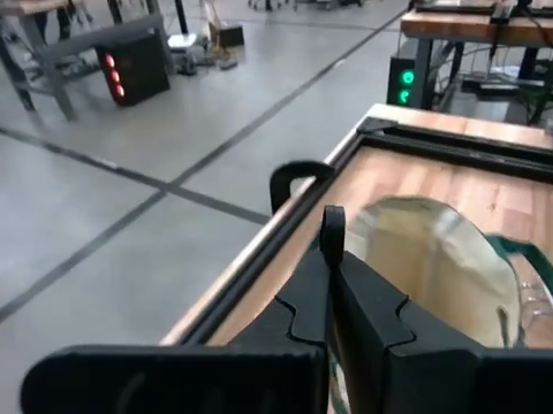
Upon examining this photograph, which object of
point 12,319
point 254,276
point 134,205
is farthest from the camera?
point 134,205

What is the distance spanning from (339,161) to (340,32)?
4450mm

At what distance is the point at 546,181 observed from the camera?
535 millimetres

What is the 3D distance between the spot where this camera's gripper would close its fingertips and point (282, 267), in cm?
35.2

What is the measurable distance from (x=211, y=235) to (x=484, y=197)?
4.702ft

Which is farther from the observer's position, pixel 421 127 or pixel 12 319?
pixel 12 319

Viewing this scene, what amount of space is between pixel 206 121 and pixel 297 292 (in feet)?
9.424

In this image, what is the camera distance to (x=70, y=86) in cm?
356.8

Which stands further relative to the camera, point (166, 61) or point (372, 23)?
point (372, 23)

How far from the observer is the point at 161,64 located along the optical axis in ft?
10.654

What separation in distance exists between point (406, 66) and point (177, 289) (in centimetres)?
173.1

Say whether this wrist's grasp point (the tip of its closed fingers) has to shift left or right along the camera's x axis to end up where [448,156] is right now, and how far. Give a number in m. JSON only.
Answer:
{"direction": "right", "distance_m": 0.268}

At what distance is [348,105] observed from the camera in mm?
2843

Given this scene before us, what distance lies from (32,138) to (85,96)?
0.746 metres

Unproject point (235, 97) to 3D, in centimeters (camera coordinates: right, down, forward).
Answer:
(-33.7, -91.8, 314.5)

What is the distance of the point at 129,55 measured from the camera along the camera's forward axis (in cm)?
298.9

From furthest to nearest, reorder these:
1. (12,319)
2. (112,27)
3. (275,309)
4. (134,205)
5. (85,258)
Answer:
1. (112,27)
2. (134,205)
3. (85,258)
4. (12,319)
5. (275,309)

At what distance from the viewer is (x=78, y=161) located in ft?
8.221

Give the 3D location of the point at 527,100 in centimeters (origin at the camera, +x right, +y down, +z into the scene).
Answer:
(147.8, -62.8, 211.9)

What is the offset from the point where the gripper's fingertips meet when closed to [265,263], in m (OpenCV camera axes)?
(-0.028, 0.050, 0.347)

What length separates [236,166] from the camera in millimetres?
2283

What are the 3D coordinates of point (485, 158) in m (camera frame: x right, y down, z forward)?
(0.333, -0.078, 0.577)

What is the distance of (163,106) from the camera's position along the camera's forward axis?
10.175 feet

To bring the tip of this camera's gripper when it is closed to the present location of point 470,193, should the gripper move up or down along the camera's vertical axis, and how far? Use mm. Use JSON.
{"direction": "up", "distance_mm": 39}

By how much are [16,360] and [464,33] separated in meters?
2.031

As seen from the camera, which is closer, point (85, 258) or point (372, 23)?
point (85, 258)

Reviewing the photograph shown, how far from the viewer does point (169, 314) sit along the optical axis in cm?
146.6
